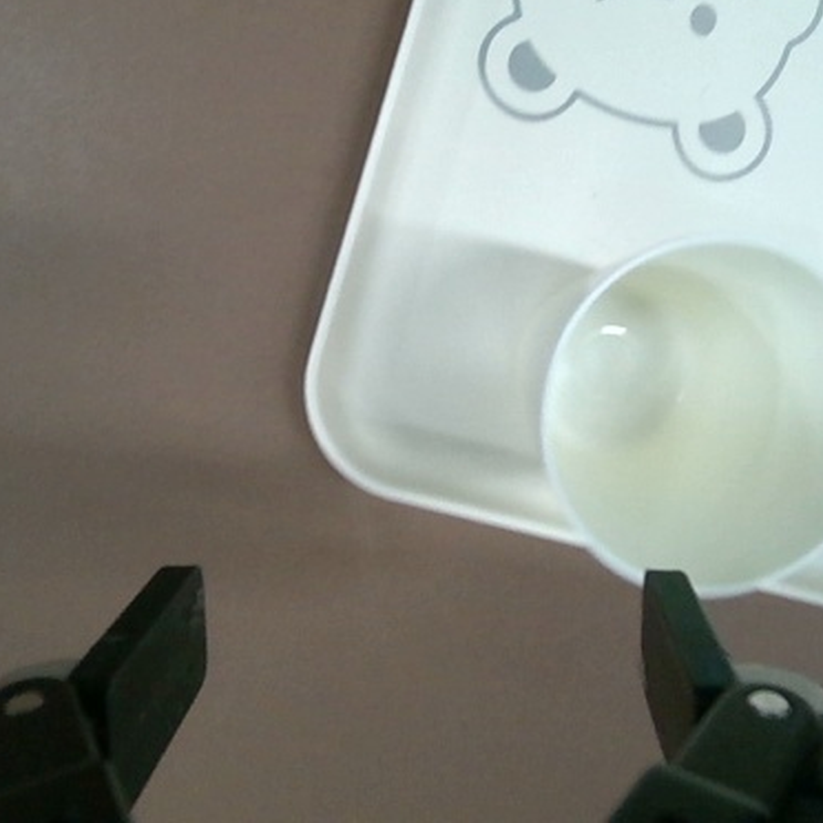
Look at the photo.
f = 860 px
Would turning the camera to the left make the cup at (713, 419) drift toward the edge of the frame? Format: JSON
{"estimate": "yes"}
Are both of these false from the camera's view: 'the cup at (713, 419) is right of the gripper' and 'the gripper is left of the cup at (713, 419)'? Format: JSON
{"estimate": "no"}
